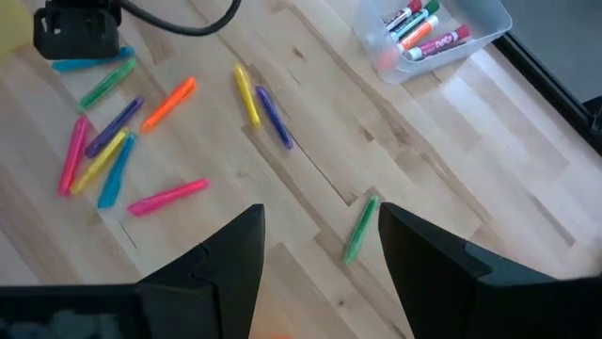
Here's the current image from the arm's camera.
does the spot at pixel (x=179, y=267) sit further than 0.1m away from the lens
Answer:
no
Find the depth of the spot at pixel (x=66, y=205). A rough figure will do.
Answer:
0.32m
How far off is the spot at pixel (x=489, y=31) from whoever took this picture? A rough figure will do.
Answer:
0.44m
